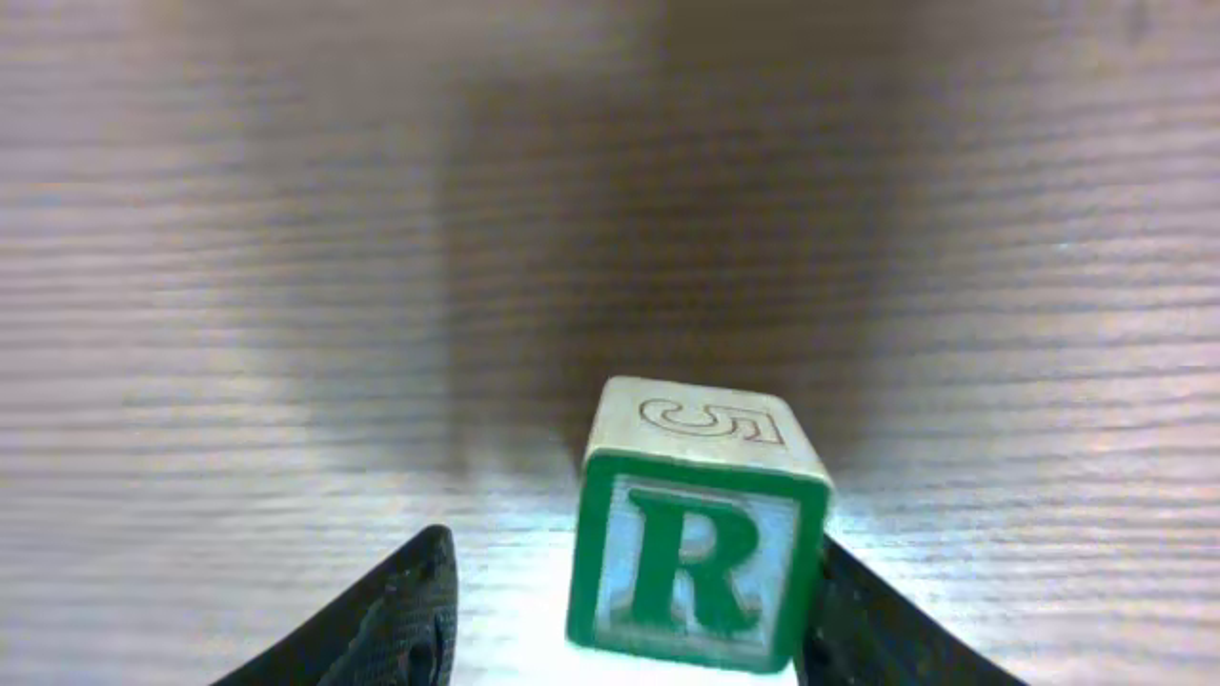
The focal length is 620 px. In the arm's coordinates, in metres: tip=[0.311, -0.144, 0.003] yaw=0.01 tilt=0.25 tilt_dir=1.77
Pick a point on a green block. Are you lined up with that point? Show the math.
Green block: pixel (706, 494)
Where the gripper would land: (608, 563)
Gap right in the image ≈ 0.012 m
Gap up in the image ≈ 0.020 m
Image right, in the arm's axes = (cos(yaw), sin(yaw)) = (cos(0.01), sin(0.01)) = (1.000, 0.010)
Image up, in the arm's axes = (-sin(yaw), cos(yaw)) = (-0.010, 1.000)
Move = gap right · image right + gap up · image up = 0.012 · (1.000, 0.010) + 0.020 · (-0.010, 1.000) = (0.012, 0.020) m
Target = tip + move = (0.311, -0.144) + (0.012, 0.020) = (0.323, -0.124) m
Distance to move = √(0.012² + 0.020²) = 0.023 m
Lined up (within 0.02 m)? 0.023 ≥ 0.02, so no
